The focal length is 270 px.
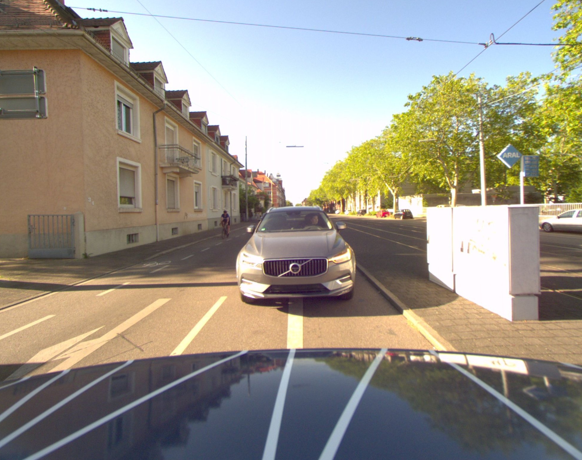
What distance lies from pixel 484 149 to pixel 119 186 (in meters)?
31.5

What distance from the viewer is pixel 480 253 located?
3.68 meters

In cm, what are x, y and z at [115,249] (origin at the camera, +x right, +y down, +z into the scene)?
(-702, 73, 1089)

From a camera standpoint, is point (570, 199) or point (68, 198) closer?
point (68, 198)

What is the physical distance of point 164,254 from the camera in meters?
11.1

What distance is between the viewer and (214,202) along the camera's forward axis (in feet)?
80.9

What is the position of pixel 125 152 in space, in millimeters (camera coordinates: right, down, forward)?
(-7144, -3359, 11505)

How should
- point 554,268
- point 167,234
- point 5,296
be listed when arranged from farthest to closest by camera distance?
1. point 167,234
2. point 554,268
3. point 5,296

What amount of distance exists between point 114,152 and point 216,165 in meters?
14.3

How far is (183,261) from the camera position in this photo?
32.1ft

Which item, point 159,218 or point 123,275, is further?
point 159,218

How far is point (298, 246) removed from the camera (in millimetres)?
4515

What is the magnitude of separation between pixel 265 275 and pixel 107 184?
9.76m

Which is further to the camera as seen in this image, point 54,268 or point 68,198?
point 68,198

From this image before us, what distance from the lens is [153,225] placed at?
1384 cm

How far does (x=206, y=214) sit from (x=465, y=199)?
135ft

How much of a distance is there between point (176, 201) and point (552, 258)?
17359mm

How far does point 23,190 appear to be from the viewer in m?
9.28

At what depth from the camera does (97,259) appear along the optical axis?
978 cm

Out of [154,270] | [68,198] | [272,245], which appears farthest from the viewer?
[68,198]

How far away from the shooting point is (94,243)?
9.80 meters

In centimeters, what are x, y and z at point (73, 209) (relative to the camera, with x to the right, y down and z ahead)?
(-744, -73, 929)

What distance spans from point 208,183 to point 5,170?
13.8 meters
